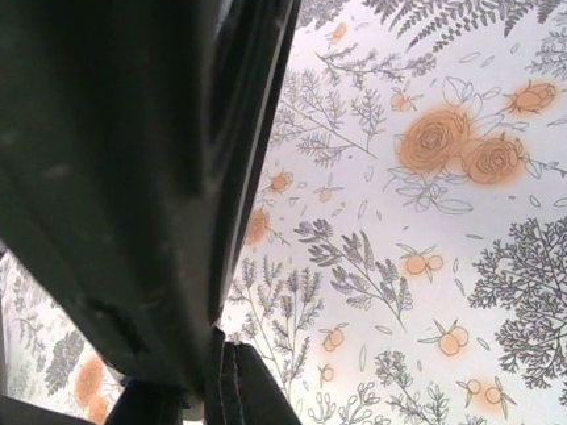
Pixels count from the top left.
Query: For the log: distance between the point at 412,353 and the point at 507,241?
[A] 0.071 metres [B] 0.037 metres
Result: A
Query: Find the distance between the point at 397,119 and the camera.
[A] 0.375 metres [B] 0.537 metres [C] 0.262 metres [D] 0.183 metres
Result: A
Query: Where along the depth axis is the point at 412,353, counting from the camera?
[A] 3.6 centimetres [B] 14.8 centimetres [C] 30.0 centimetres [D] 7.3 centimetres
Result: C
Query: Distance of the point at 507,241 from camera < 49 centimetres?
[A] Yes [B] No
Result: A
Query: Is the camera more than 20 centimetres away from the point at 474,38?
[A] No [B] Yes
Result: B
